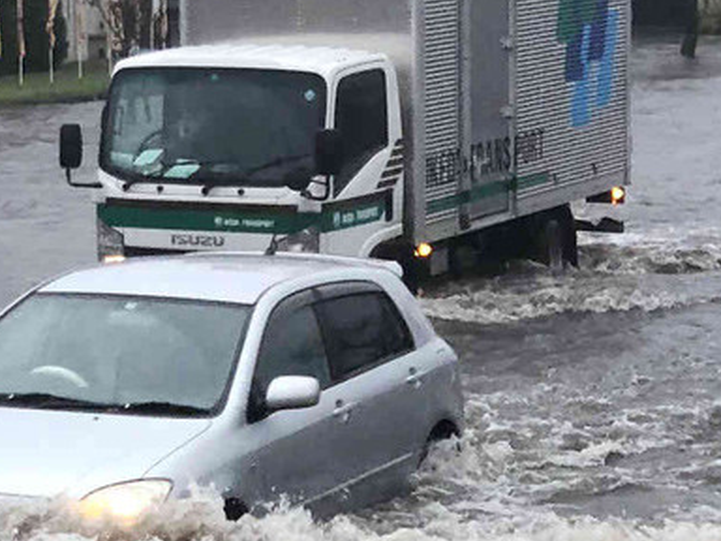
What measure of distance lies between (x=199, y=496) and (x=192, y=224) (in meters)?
7.50

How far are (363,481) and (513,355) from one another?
6697 millimetres

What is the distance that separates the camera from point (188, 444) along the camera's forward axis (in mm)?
11377

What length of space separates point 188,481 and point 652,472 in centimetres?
473

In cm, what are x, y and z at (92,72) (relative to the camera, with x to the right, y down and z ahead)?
(-497, -368, 5102)

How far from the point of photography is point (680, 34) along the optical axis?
66341 millimetres

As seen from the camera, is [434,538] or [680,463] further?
[680,463]

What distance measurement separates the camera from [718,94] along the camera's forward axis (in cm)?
4581

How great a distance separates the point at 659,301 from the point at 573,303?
95 centimetres

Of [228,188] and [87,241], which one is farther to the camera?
[87,241]

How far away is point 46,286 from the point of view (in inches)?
519

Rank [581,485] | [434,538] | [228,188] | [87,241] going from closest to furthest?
[434,538]
[581,485]
[228,188]
[87,241]

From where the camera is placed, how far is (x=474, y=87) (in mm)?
20474

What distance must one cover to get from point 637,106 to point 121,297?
102 feet

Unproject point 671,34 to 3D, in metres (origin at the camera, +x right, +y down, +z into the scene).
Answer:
(7.56, -5.73, 66.47)

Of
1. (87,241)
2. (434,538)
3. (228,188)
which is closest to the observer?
(434,538)

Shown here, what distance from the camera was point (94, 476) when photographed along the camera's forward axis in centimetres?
1111

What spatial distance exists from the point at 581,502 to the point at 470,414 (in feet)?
8.34

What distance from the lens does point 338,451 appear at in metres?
12.4

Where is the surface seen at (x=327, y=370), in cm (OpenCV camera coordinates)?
(-15, 46, 1261)

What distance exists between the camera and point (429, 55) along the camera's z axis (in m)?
19.7

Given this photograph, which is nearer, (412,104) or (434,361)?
(434,361)

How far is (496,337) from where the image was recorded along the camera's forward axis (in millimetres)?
19953
